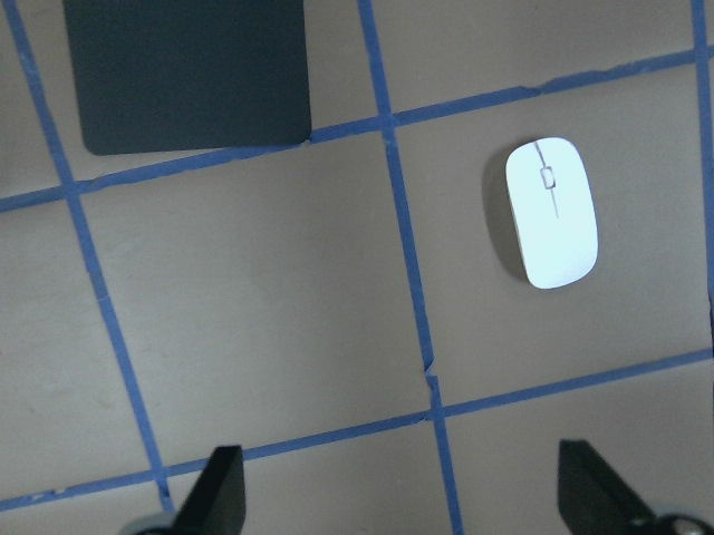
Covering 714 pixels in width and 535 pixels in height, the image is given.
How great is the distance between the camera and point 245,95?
0.372 meters

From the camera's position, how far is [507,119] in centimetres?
38.6

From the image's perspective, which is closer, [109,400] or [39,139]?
[39,139]

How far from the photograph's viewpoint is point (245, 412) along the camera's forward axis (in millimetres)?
427

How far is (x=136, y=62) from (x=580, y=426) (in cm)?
45.2

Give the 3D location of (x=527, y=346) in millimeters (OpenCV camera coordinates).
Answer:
(137, 64, 425)

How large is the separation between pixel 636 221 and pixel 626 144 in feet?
0.199

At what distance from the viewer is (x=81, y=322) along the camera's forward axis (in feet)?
1.325

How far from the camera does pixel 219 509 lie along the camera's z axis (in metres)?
0.121

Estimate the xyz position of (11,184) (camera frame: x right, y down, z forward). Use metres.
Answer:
(-0.255, -0.061, 0.379)

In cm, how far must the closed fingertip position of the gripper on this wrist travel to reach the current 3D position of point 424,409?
28.4

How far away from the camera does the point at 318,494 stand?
0.447 m

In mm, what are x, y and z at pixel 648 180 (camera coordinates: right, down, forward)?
(224, -68, 400)

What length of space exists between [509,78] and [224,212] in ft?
0.762

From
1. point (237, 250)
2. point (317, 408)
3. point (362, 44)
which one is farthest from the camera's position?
point (317, 408)

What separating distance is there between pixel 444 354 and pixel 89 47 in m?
0.348

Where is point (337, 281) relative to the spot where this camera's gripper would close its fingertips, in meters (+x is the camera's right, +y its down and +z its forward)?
(-0.029, -0.047, 0.246)

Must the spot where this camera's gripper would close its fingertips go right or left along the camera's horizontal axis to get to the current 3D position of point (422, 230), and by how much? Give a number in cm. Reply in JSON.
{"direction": "right", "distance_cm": 3.7}

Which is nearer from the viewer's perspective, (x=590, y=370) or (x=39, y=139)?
(x=39, y=139)

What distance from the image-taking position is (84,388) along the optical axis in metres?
0.416

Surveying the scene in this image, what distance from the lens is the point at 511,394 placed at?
1.425 feet

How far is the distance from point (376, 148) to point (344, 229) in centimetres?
6.5

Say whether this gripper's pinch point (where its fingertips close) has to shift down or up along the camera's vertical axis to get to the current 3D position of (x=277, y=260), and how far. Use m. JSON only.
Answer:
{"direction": "up", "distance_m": 0.063}

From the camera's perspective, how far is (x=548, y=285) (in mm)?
400

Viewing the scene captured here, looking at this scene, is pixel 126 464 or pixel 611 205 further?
pixel 126 464

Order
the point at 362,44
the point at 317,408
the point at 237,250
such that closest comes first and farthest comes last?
1. the point at 362,44
2. the point at 237,250
3. the point at 317,408

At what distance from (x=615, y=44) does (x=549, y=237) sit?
0.490 ft
